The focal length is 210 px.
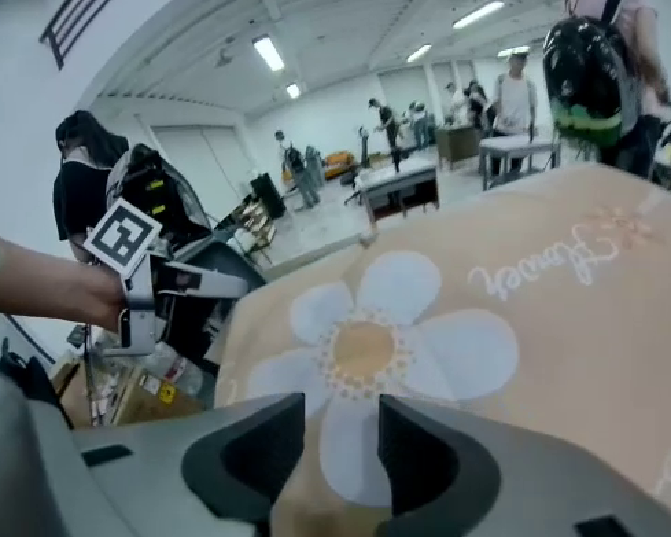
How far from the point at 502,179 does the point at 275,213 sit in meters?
4.479

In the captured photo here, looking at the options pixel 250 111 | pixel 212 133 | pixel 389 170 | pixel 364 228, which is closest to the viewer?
pixel 389 170

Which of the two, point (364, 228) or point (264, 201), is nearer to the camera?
point (364, 228)

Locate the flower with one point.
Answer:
[375,338]

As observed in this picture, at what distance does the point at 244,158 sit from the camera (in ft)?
16.164

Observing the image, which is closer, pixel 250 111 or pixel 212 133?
pixel 212 133

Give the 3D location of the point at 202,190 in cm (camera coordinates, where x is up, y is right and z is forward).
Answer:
(130.6, -214.6, 301.5)

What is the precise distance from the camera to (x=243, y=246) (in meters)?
2.536

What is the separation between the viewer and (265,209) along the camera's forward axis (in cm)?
472.3

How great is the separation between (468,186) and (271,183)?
3.958 m

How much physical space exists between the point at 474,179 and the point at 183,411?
4167 mm

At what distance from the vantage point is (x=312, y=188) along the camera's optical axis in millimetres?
4381

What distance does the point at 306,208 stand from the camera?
453.7cm

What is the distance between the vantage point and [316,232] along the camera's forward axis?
3.069m

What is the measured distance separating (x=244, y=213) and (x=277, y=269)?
1.928 meters

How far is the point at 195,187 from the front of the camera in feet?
9.370

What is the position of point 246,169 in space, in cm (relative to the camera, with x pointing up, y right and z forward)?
(250.6, -222.5, 485.0)

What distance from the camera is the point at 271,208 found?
15.700 ft
